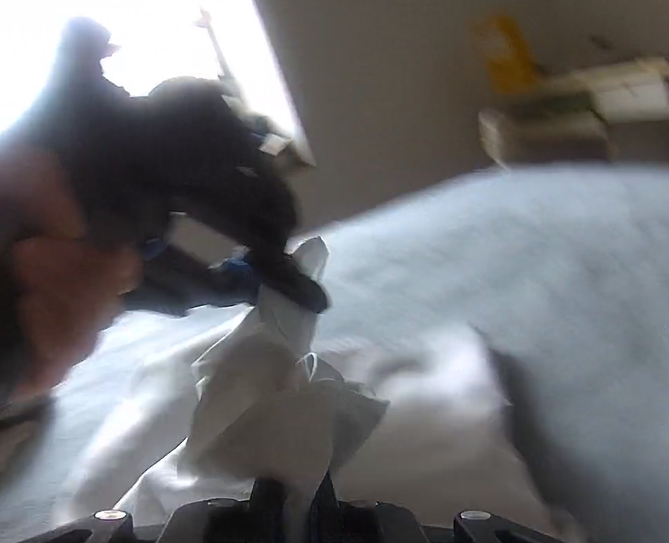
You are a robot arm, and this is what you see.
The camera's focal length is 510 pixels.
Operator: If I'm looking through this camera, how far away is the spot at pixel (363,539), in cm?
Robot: Approximately 8.3 cm
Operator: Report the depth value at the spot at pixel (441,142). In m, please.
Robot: Approximately 1.724 m
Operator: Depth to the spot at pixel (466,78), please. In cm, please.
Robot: Approximately 170.1 cm
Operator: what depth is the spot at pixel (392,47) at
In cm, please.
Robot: Approximately 166.0 cm
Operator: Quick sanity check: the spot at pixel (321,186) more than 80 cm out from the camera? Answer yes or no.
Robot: Yes
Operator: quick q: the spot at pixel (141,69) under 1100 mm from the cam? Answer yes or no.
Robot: No
